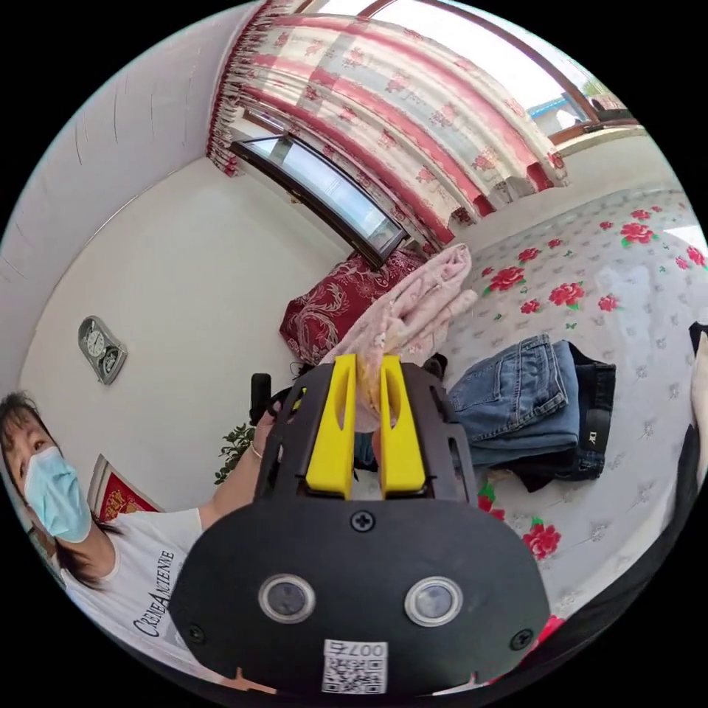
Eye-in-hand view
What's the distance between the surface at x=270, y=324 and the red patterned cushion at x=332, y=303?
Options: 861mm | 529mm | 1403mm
529mm
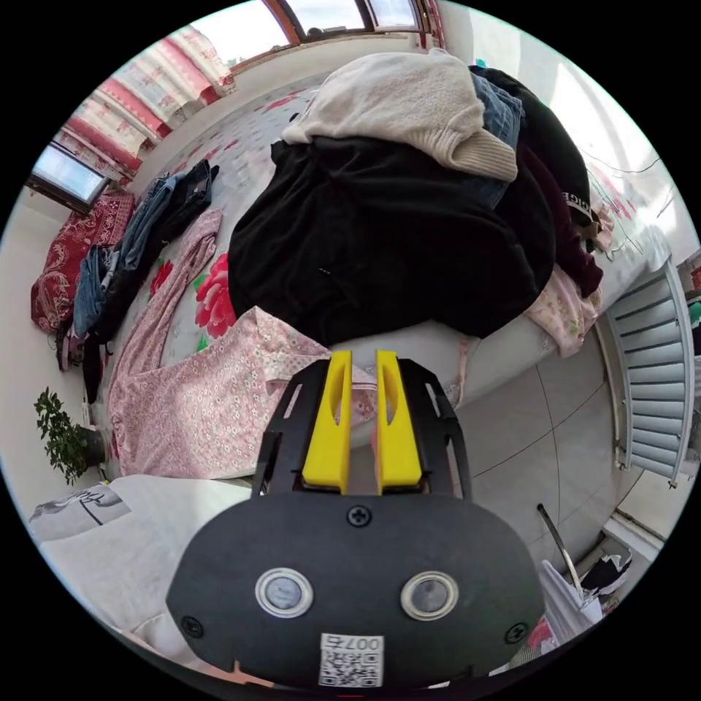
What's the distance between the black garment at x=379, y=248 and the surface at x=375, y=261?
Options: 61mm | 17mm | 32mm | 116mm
17mm
